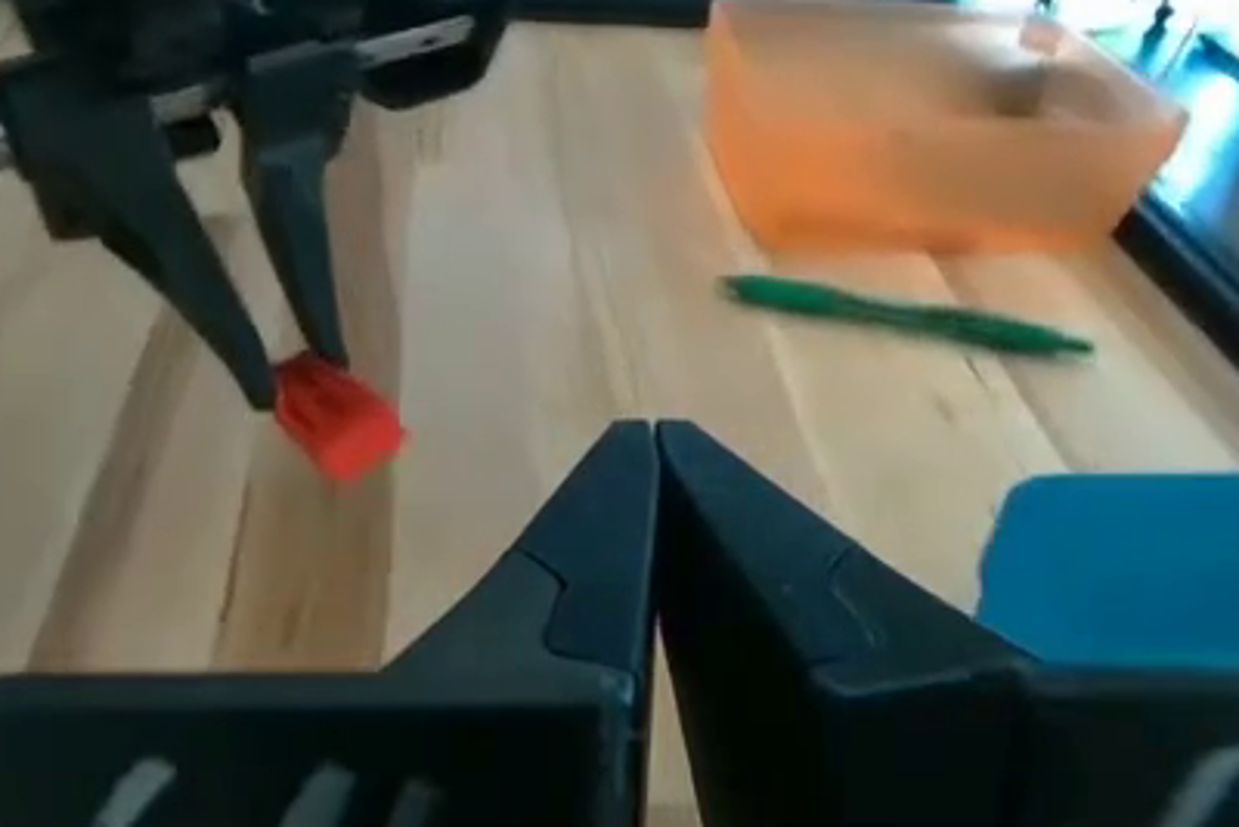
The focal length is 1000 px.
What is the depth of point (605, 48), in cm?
57.5
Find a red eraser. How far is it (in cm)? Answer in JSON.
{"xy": [339, 416], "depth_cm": 21.9}
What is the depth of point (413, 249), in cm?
40.1
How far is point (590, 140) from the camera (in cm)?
48.5
